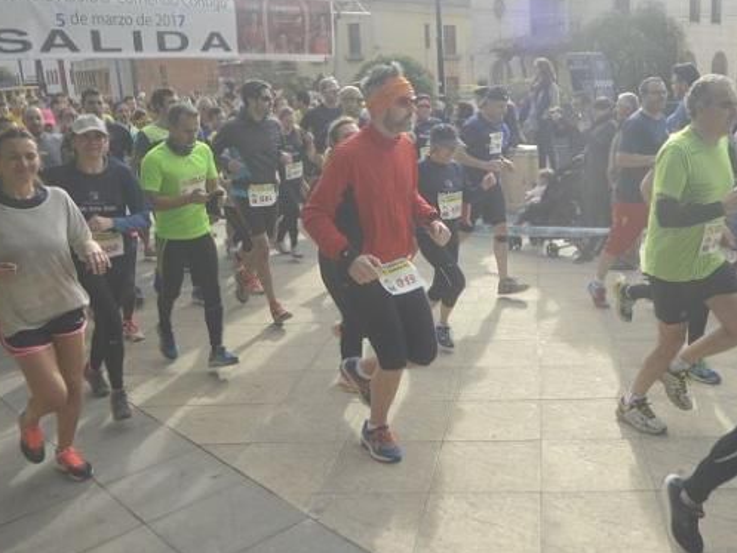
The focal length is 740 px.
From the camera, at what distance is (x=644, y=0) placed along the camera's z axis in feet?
137

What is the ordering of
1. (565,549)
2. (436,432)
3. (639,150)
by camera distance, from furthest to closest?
1. (639,150)
2. (436,432)
3. (565,549)

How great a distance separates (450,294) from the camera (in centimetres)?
617

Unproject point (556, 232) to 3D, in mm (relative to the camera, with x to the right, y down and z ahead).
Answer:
(2429, -577, 9201)

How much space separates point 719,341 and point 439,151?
330 cm

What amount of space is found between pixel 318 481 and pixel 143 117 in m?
8.79

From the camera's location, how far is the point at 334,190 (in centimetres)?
421

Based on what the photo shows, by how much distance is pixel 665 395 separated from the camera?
16.0ft

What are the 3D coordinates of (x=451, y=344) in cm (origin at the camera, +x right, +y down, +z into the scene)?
(73, 58, 627)

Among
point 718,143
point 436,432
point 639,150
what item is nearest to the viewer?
point 718,143

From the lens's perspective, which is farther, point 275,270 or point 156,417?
point 275,270

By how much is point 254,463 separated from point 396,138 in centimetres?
210

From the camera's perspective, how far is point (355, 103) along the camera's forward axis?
9.80m

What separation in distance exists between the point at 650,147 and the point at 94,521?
17.0ft

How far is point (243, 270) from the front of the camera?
828 centimetres

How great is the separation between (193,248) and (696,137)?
3.89 meters

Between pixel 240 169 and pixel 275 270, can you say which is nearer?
pixel 240 169

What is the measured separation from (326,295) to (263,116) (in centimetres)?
200

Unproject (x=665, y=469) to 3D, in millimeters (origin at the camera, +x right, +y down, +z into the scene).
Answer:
(1647, 1077, 3883)

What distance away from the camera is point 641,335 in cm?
612

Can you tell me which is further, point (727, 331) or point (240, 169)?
point (240, 169)

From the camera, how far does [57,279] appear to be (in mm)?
4346

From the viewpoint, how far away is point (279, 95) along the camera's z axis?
12.2 meters
